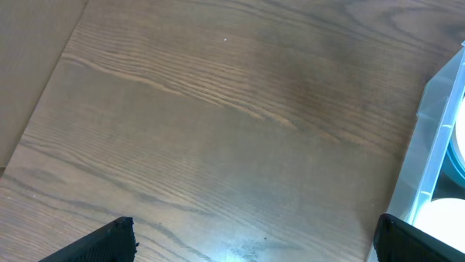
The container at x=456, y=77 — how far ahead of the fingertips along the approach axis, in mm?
About 204 mm along the axis.
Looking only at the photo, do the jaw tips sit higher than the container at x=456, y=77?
No.
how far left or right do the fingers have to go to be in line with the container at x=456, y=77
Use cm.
22.7 cm to the right.
